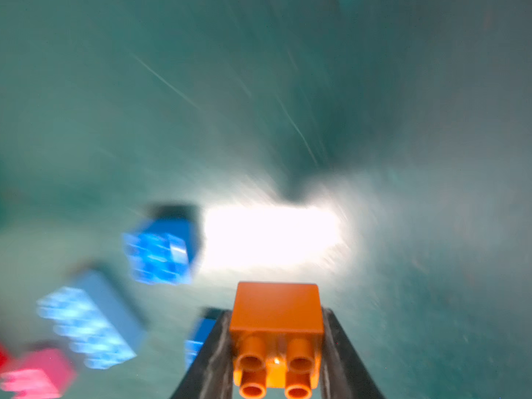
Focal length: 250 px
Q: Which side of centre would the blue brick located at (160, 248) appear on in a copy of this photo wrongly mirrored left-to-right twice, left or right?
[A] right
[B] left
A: [B]
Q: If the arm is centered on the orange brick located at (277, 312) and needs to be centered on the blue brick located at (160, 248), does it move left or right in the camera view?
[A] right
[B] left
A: [B]
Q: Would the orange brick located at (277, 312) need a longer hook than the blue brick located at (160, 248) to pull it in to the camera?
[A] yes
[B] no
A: [B]
